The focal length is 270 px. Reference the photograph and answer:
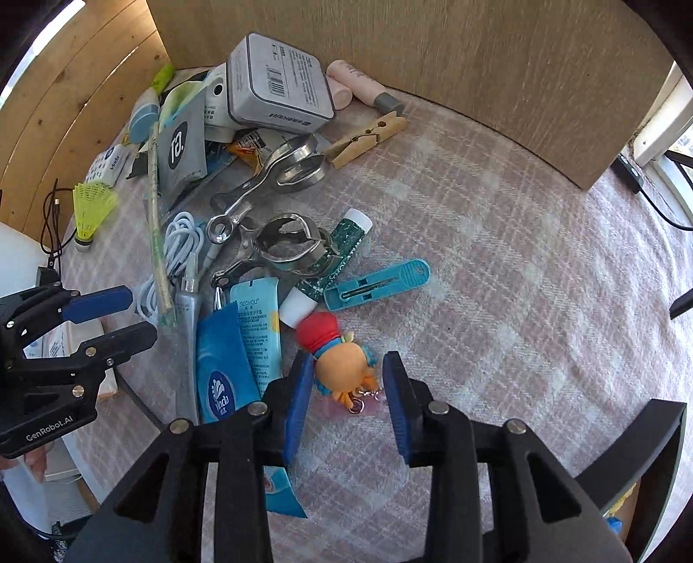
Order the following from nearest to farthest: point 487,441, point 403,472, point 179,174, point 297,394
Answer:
point 487,441
point 297,394
point 403,472
point 179,174

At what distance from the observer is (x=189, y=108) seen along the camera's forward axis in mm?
123

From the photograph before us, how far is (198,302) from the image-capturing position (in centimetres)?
13.1

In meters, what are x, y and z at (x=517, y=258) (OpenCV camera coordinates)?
(0.090, -0.016, 0.119)

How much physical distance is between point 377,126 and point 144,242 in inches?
7.57

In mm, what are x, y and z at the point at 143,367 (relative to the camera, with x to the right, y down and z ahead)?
(-151, 58, 149)

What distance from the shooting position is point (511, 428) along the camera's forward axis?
0.062 m

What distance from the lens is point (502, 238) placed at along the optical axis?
12.2cm

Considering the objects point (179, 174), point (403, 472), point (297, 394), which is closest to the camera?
point (297, 394)

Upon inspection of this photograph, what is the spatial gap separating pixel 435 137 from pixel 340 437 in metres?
0.178

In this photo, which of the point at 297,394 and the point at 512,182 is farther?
the point at 512,182

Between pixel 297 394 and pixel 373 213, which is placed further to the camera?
pixel 373 213

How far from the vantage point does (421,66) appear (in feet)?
0.408

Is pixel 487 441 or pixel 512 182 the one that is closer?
pixel 487 441

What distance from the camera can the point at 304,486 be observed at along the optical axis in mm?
118

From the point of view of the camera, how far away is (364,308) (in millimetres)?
129

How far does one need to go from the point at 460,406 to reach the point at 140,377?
214 millimetres

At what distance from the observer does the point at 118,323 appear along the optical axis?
0.161 metres

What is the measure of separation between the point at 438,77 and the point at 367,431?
0.706 feet

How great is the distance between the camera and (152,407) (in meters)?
0.143

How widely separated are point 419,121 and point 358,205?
2.95 inches

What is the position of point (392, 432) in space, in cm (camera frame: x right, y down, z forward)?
(2.3, 7.0, 11.6)

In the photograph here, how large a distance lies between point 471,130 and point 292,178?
11.7cm
